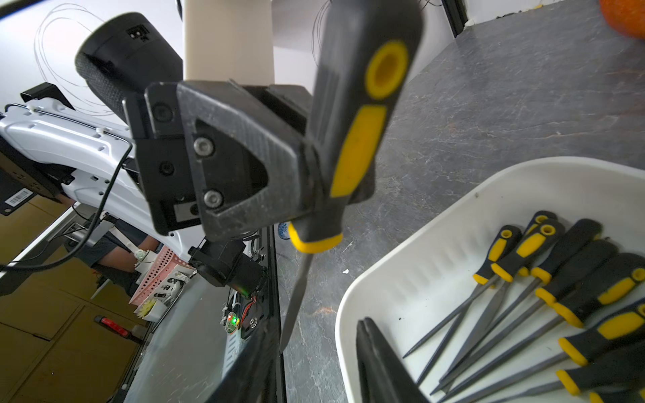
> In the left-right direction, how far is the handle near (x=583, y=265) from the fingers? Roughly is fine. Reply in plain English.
To line the gripper up with the handle near (x=583, y=265), it needs to move 8 inches right.
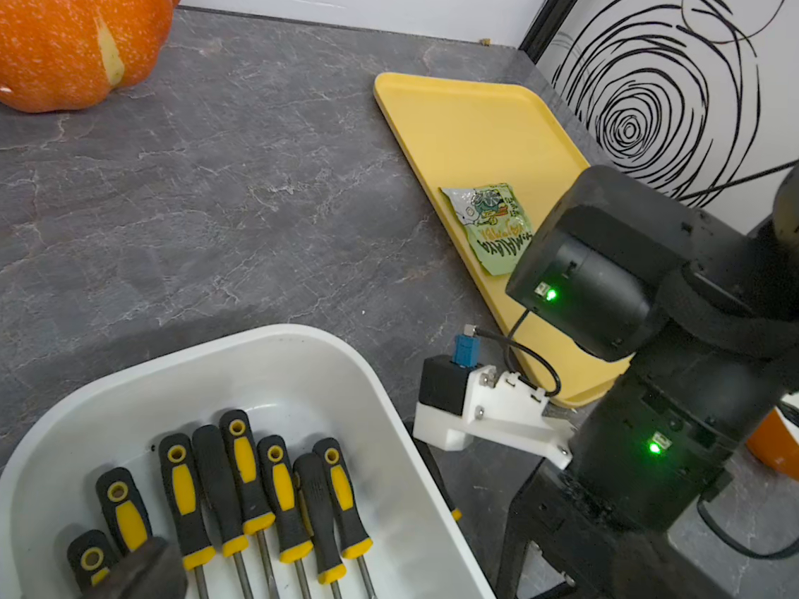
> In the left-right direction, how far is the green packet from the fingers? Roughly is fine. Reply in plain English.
To line the gripper up with the green packet, it needs to move 3 inches right.
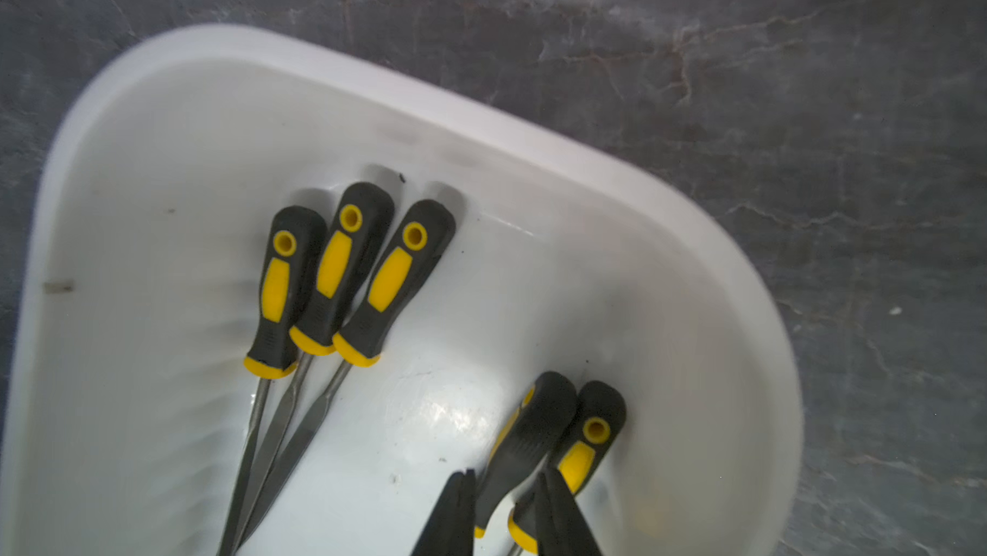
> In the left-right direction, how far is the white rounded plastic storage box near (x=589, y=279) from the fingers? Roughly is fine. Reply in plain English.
To line the gripper up with the white rounded plastic storage box, it needs to move 1 inch right.
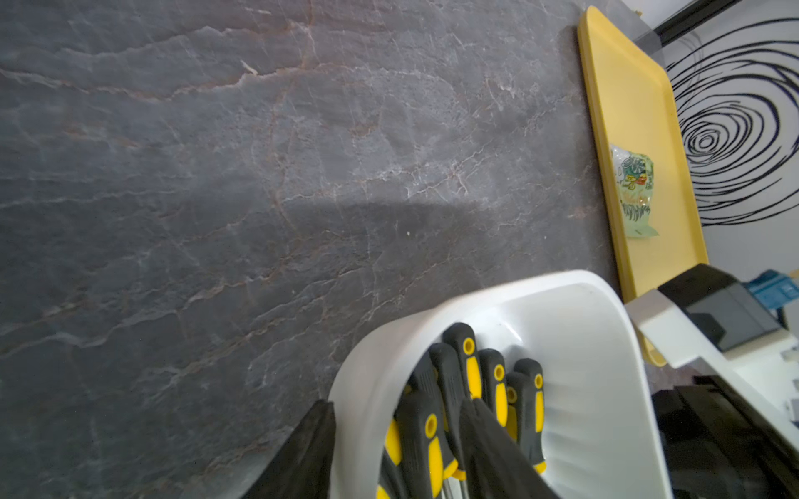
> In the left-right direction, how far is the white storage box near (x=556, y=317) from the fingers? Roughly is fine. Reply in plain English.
To line the gripper up with the white storage box, it needs to move 4 inches right.
